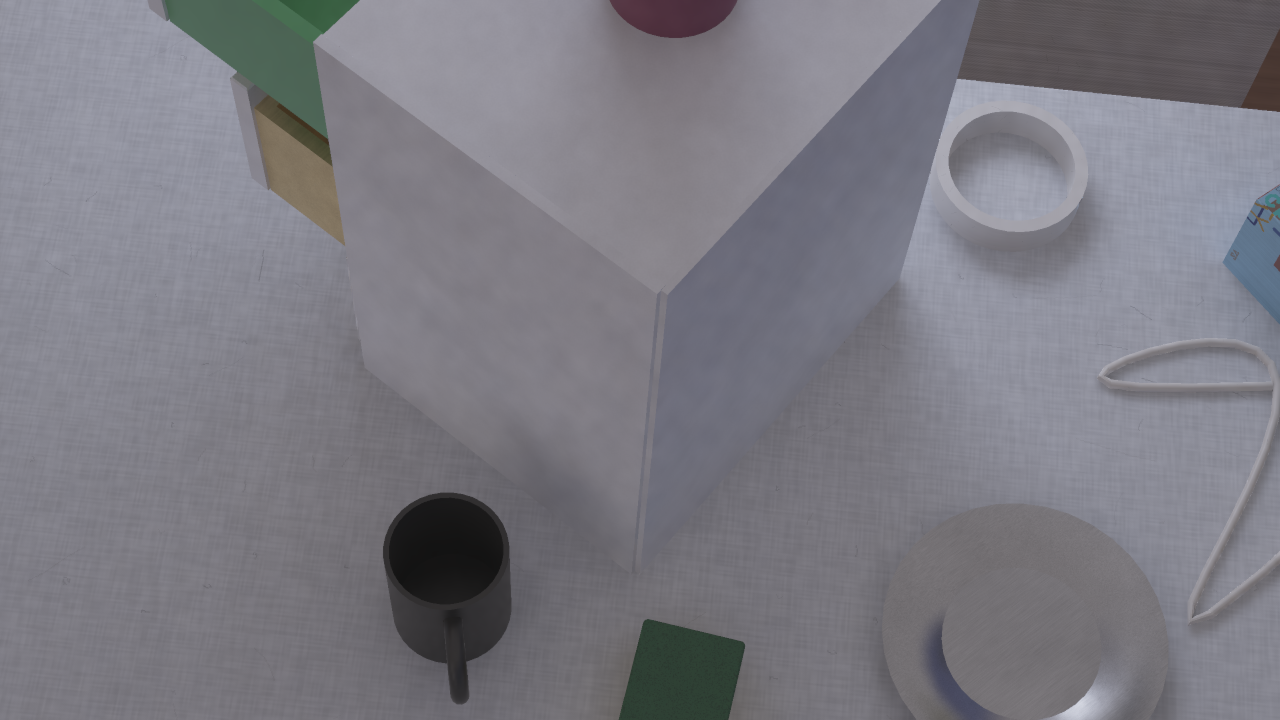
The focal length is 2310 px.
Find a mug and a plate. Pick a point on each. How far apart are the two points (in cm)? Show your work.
Mug: at (449, 569), depth ≈ 127.3 cm
Plate: at (1023, 621), depth ≈ 127.1 cm
Offset in the image plane ≈ 31.7 cm
Depth offset = 127.3 − 127.1 = 0.2 cm
Distance = √(offset in the image plane² + depth offset²) = √(31.7² + 0.2²) = 31.7 cm
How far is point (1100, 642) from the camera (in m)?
1.27
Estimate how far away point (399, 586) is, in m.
1.18
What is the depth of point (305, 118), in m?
1.14
